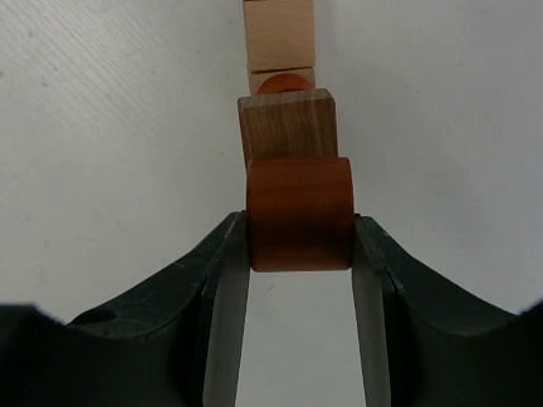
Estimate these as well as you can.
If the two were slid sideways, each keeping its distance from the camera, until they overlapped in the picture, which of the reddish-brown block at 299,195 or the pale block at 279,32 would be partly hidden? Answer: The pale block
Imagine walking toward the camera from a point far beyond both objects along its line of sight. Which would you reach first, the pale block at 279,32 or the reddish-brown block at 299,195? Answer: The pale block
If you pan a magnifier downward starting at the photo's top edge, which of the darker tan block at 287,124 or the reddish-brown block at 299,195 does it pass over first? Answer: The darker tan block
